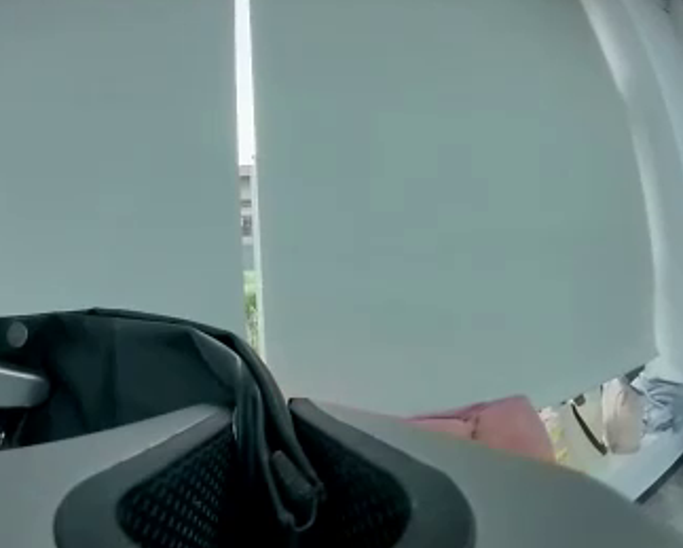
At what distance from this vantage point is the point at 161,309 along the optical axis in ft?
2.123

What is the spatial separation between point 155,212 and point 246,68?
0.438 metres

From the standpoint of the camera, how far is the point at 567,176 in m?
1.043

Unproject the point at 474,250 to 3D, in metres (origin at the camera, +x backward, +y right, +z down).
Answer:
(-0.902, 0.377, -0.061)

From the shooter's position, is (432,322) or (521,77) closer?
(432,322)

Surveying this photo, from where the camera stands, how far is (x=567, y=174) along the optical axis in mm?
1043

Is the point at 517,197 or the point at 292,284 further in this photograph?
the point at 517,197

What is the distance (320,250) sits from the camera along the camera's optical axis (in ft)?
2.498

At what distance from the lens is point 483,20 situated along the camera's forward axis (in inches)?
37.48

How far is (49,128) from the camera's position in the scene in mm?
539

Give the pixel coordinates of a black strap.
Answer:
[271, 445]

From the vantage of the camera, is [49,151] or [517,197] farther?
[517,197]

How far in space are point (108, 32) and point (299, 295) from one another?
2.888 feet

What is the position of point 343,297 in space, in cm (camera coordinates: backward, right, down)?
(-78.2, 0.6, 5.6)

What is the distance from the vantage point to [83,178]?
577 mm

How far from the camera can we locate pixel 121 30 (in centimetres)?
58.4

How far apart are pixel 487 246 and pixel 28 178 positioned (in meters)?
1.245

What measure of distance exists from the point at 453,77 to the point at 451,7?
0.316 meters
